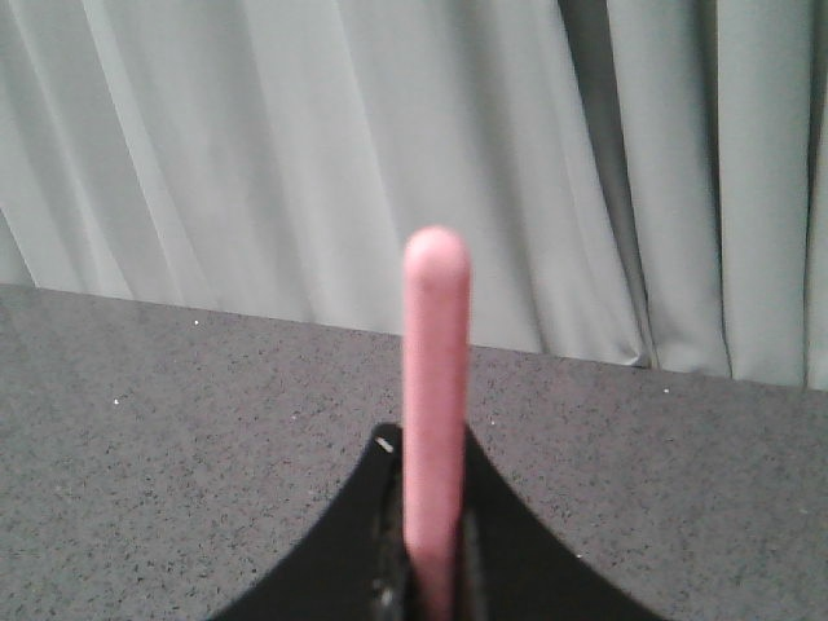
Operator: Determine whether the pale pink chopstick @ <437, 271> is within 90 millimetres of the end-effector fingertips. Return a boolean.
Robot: True
